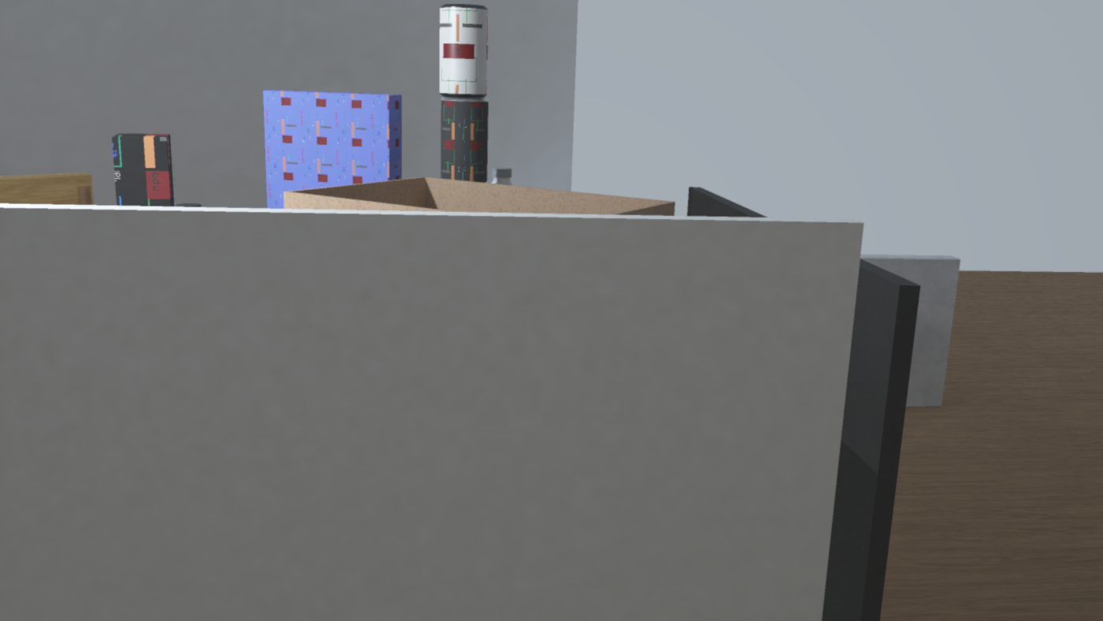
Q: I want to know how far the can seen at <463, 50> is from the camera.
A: The can seen at <463, 50> sits about 4.3 ft away.
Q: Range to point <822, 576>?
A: Roughly 2.8 ft.
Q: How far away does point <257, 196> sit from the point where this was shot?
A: I'd estimate 16.6 ft.
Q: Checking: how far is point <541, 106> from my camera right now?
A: That's 21.5 ft.
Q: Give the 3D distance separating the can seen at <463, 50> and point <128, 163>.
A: Approximately 1.5 ft.
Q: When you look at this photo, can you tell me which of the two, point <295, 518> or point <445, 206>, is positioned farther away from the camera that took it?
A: The more distant is point <445, 206>.
